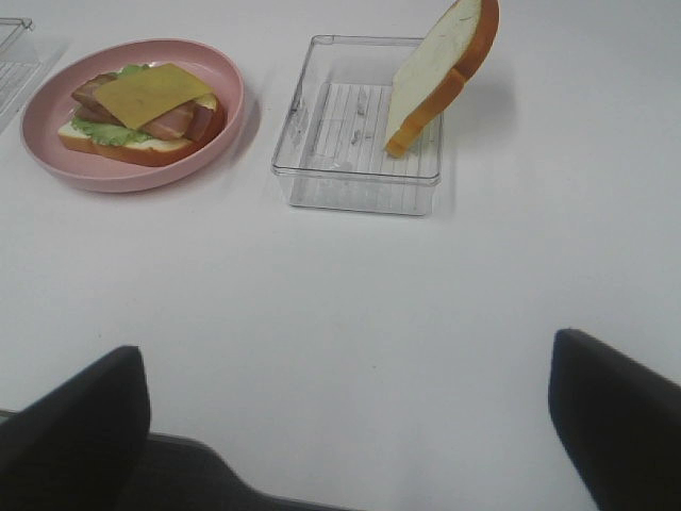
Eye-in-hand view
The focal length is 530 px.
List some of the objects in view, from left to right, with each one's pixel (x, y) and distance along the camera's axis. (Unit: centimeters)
clear plastic container: [22, 67]; 60.1 cm
pink plate: [51, 105]; 52.2 cm
green lettuce leaf: [100, 133]; 47.9 cm
yellow cheese slice: [136, 99]; 49.0 cm
open-faced sandwich: [146, 115]; 47.6 cm
white bread slice: [153, 152]; 46.8 cm
pink ham slice: [172, 125]; 46.8 cm
clear plastic container: [330, 153]; 48.8 cm
white bread slice: [454, 48]; 41.3 cm

